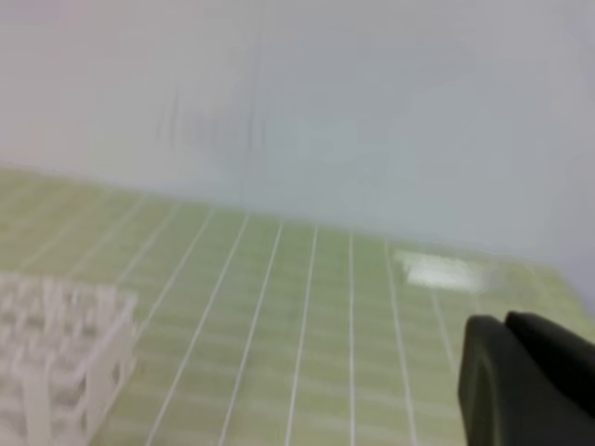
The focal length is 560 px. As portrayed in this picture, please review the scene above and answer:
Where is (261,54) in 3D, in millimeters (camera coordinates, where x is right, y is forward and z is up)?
(-31, 689, 224)

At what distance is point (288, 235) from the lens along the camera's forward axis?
28.49 inches

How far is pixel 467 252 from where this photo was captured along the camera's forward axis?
0.77m

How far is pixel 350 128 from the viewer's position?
720 mm

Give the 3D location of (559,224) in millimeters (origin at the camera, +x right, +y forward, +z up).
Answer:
(356, 747, 19)

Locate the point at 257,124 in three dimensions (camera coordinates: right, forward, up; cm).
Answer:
(-3.8, 73.1, 14.7)

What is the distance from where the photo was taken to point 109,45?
27.68 inches

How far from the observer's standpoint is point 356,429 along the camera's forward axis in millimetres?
428

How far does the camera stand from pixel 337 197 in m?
0.76

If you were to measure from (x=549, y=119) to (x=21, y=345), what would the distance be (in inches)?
24.64

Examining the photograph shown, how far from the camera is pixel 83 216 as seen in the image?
67.8 cm

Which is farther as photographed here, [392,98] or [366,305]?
[392,98]

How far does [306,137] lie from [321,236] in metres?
0.13

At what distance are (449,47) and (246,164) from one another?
0.29 m

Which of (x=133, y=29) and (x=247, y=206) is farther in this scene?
(x=247, y=206)

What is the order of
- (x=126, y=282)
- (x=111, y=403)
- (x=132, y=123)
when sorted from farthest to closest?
(x=132, y=123), (x=126, y=282), (x=111, y=403)

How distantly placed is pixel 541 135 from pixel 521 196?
3.22 inches

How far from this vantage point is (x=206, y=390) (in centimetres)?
43.9

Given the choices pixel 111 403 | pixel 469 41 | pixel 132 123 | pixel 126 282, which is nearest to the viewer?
pixel 111 403

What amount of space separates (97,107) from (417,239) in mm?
461

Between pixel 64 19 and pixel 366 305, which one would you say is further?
pixel 64 19

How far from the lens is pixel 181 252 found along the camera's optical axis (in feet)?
2.09

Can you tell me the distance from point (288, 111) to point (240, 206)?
0.15 metres
